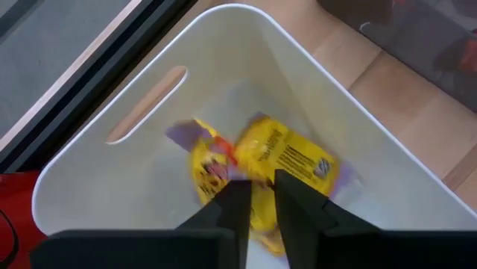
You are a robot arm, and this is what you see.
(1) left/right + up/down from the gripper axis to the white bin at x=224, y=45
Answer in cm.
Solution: It's 1.9 cm to the left and 5.7 cm up.
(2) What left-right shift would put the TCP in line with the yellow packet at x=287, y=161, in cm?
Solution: It comes to 2.1 cm to the right.
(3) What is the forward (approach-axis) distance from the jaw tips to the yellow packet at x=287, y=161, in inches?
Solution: The yellow packet at x=287, y=161 is 2.0 in ahead.
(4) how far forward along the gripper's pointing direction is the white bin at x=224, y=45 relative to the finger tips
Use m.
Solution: Roughly 0.039 m.
